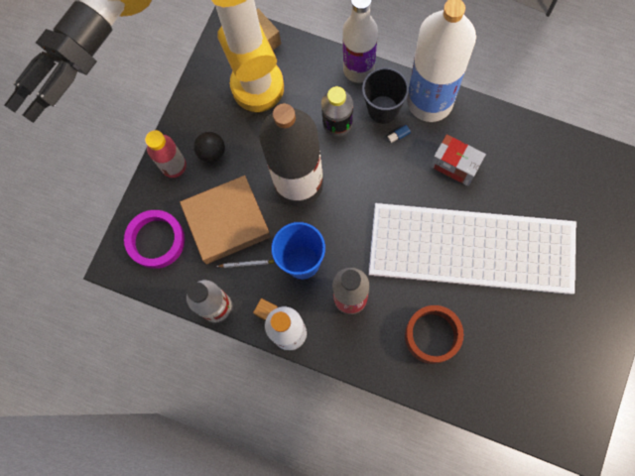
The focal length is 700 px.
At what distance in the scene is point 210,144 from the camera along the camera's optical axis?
4.092 ft

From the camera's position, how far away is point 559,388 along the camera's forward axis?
3.852 feet

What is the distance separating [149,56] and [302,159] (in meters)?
1.54

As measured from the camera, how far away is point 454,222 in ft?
4.04

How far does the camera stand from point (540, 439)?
115.6cm

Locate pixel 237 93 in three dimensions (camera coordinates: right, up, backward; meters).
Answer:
(-0.146, 0.264, -1.289)

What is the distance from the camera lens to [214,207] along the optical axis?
1240mm

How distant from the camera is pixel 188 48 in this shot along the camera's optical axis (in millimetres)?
2396

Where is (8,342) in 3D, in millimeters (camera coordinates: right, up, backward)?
(-943, -320, -2183)

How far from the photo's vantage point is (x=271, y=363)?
213.3 centimetres

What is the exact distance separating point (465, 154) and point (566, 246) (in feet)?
0.79

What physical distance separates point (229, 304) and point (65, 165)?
1346 millimetres

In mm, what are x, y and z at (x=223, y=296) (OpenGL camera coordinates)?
(-152, -94, -1146)

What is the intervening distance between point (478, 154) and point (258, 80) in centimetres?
40.8

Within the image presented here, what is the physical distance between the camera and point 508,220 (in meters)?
1.23

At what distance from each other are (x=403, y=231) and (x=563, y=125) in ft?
1.20

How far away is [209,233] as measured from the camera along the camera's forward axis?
122.9cm

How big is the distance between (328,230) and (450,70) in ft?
1.15
